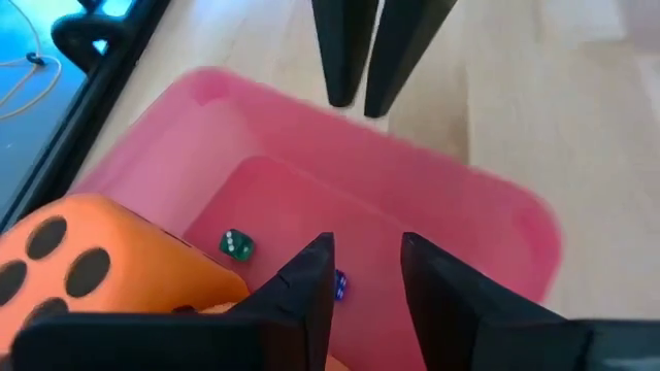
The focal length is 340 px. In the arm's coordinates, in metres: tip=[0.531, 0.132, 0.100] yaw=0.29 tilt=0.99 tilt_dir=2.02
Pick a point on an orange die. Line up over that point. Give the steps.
Orange die: at (93, 269)
Spot straight below the gripper: (386, 305)
Gap right in the image ≈ -0.094 m
Gap up in the image ≈ -0.004 m
Image right, in the arm's axes = (cos(yaw), sin(yaw)) = (cos(0.29), sin(0.29)) = (0.958, 0.286)
Image up, in the arm's axes = (-sin(yaw), cos(yaw)) = (-0.286, 0.958)
Move = gap right · image right + gap up · image up = -0.094 · (0.958, 0.286) + (-0.004) · (-0.286, 0.958) = (-0.089, -0.031) m
Target = tip + move = (0.531, 0.132) + (-0.089, -0.031) = (0.442, 0.101) m
Distance to move = √((-0.089)² + (-0.031)²) = 0.094 m
Lined up already (within 0.02 m)? 0.094 ≥ 0.02, so no
